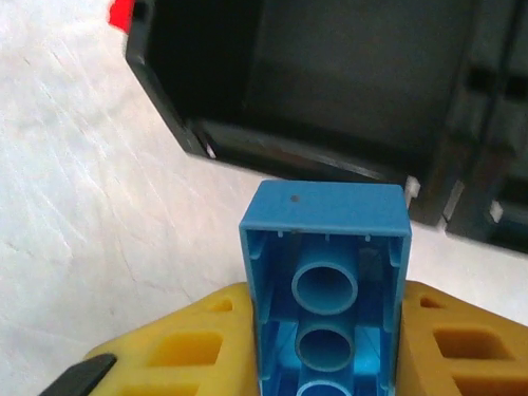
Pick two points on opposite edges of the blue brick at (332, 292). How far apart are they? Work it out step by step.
Physical span ≈ 2.9 cm
Opposite edges: (249, 292), (403, 292)
Apparent span = 403 − 249 = 154 px
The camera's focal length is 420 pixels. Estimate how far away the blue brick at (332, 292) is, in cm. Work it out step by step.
Depth = focal length × physical span ÷ apparent span = 420 × 2.9 ÷ 154 = 7.9 cm
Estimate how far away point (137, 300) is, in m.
0.250
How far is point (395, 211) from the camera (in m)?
0.080
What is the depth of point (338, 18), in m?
0.199
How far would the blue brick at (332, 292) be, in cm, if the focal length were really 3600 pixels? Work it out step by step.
Depth = focal length × physical span ÷ apparent span = 3600 × 2.9 ÷ 154 = 67.8 cm
